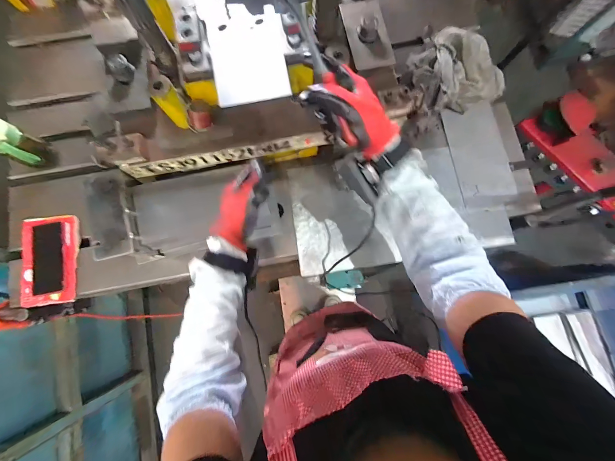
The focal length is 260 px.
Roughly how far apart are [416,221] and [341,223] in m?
0.321

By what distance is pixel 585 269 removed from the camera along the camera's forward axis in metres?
1.184

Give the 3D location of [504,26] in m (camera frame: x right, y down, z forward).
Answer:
(1.052, -1.089, 1.404)

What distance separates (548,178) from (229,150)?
1.203 meters

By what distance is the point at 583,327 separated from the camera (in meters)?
1.226

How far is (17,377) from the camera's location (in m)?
0.827

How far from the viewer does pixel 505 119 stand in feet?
2.214

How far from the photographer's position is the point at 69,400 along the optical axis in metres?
0.967

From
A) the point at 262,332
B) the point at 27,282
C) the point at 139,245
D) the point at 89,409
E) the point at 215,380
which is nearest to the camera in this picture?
the point at 215,380

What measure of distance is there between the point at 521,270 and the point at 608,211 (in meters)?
0.578

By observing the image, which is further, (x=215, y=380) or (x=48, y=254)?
(x=48, y=254)

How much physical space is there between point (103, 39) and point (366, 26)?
1.656 feet

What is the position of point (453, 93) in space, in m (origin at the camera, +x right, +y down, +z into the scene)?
(0.342, -0.321, 0.616)

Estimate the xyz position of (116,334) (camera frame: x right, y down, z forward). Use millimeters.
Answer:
(-905, 493, 1247)

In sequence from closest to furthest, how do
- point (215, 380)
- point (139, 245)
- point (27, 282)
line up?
point (215, 380) → point (139, 245) → point (27, 282)

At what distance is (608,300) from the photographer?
111.6 centimetres

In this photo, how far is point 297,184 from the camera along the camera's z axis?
2.086 feet

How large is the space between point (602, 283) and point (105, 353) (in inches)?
85.40

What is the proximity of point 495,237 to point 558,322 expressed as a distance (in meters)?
0.981

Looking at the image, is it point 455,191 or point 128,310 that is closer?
point 455,191

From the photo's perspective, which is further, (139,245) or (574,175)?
(574,175)

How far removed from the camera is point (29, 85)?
745 mm

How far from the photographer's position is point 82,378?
3.349 feet
